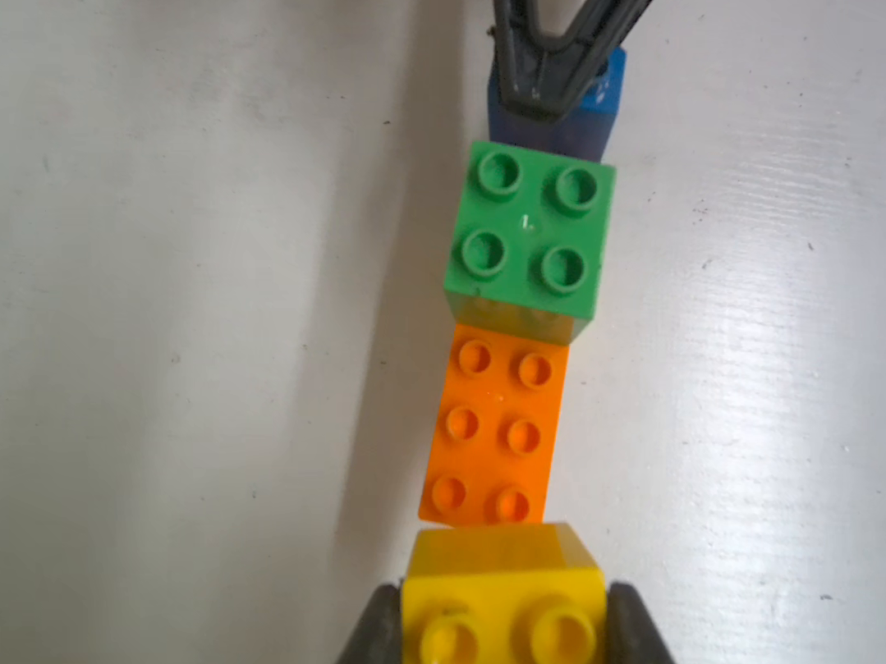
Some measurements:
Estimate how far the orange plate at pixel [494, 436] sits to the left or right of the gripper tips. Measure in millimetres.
left: 3 mm
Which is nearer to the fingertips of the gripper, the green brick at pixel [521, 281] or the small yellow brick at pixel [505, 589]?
the small yellow brick
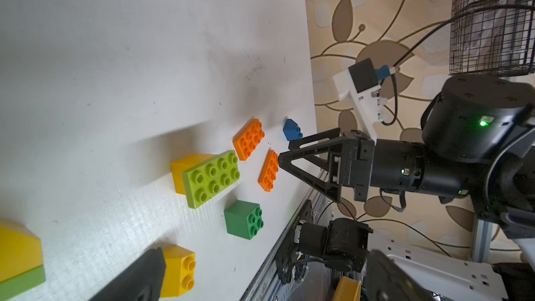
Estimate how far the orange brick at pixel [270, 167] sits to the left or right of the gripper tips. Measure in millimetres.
right: 10 mm
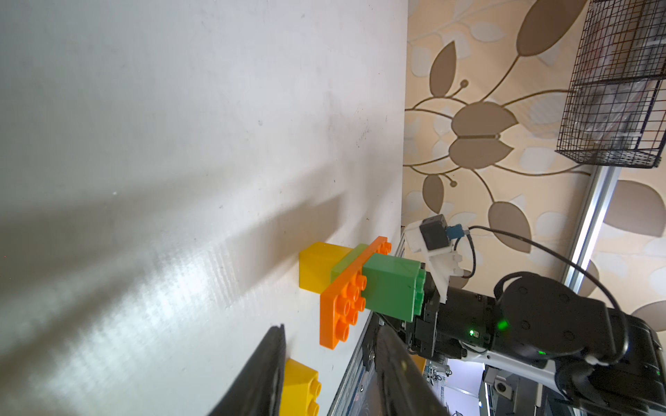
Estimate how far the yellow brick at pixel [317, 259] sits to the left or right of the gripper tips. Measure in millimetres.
left: 12 mm
